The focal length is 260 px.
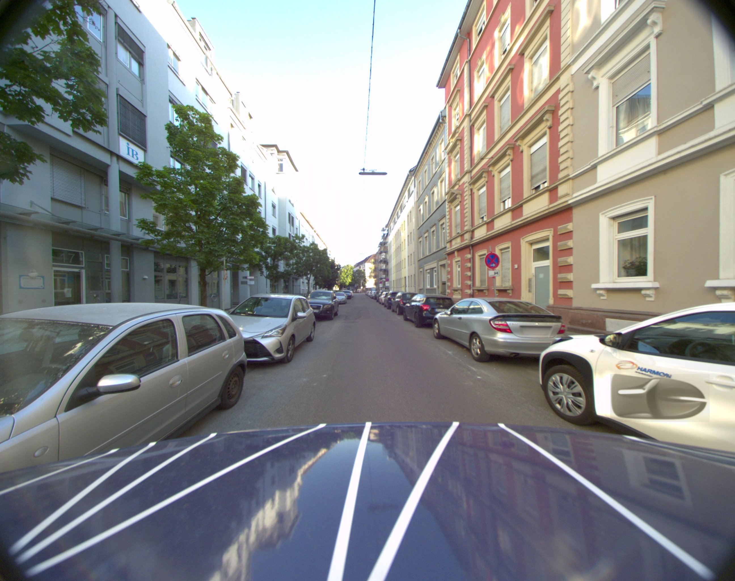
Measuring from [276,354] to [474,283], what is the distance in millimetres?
13117

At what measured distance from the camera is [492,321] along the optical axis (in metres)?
5.30

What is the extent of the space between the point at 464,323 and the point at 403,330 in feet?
16.1

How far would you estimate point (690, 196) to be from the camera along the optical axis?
5.30 meters

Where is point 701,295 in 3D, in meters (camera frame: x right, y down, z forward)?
(6.63, 0.03, 5.15)

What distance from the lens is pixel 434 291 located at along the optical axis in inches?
934

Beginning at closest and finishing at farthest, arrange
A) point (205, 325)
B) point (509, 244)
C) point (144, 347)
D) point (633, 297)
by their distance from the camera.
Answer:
point (144, 347)
point (205, 325)
point (633, 297)
point (509, 244)

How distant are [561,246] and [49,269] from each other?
16.7 meters

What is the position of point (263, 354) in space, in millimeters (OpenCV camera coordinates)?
(-2076, 1202, 5094)

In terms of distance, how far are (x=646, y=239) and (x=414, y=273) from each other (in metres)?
25.5

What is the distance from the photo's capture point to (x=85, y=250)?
9473mm

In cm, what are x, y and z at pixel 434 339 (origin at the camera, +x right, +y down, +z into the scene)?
(214, 148, 838)

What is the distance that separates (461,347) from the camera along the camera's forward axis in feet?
21.0

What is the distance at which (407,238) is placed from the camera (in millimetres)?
35753

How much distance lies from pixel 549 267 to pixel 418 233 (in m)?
21.3

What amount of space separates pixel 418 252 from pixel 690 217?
24.8 meters

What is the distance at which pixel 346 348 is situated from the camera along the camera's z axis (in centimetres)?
768

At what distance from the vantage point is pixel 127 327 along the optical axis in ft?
8.19

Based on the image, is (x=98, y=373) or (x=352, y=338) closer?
(x=98, y=373)

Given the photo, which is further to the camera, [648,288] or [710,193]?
[648,288]

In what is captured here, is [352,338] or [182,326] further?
[352,338]

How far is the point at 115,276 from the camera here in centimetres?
971

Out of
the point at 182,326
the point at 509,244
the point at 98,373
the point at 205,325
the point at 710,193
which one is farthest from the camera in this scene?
the point at 509,244
